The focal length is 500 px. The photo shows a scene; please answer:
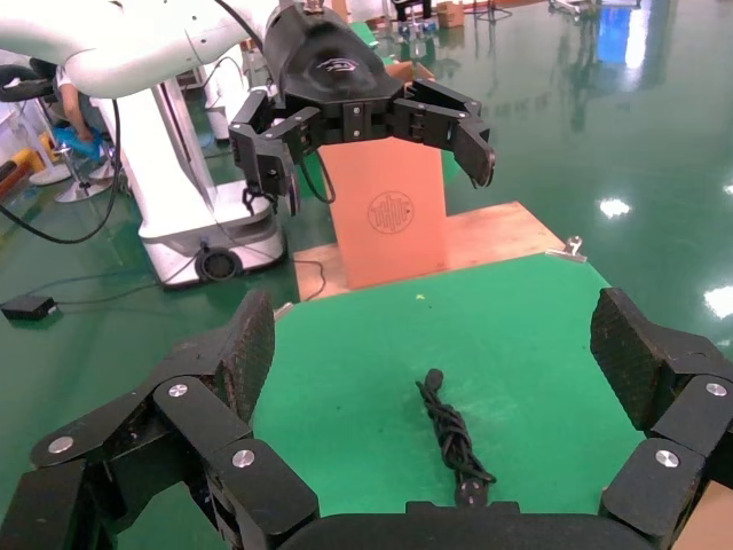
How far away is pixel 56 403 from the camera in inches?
60.66

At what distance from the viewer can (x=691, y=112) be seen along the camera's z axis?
2275 mm

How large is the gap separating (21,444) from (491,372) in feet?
4.588

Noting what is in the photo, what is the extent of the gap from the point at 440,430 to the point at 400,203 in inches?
38.75

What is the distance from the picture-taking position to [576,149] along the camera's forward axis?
2.081 meters

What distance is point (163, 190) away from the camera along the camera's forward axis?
172.7 centimetres

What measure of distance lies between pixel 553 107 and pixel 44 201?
2.732 meters

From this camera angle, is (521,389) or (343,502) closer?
(343,502)

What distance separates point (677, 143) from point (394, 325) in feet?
6.288

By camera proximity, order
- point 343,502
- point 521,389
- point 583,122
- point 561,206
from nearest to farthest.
1. point 343,502
2. point 521,389
3. point 561,206
4. point 583,122

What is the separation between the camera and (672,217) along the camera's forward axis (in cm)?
160.8

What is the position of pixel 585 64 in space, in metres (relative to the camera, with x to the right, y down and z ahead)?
(1.358, -1.303, 2.999)

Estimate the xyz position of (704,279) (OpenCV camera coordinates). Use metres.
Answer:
(0.961, 0.011, 1.343)

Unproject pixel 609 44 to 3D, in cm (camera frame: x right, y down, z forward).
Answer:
(167.5, -159.0, 331.7)

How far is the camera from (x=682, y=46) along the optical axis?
3107 mm

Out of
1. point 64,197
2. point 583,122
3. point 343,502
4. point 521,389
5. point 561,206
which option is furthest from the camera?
point 64,197

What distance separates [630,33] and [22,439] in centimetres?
412.9

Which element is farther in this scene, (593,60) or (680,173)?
(593,60)

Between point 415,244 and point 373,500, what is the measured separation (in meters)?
1.082

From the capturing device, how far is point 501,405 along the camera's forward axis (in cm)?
60.7

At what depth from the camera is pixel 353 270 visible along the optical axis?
5.205ft

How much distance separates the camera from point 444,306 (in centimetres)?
77.8

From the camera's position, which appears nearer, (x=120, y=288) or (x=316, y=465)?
(x=316, y=465)
